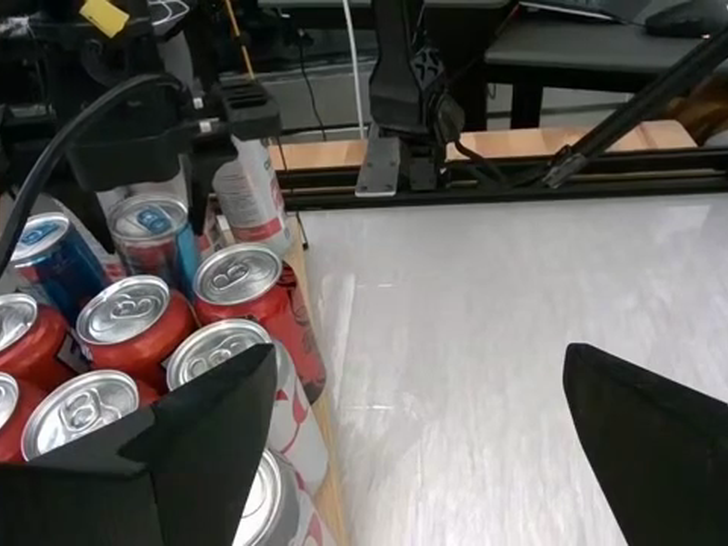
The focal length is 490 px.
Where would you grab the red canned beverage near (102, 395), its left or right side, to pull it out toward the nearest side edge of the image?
left

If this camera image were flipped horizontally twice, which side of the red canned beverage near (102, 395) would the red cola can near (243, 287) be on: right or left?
right

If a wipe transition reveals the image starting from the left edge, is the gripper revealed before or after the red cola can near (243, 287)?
after

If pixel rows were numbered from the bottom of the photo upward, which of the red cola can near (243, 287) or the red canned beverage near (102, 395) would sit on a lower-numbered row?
the red canned beverage

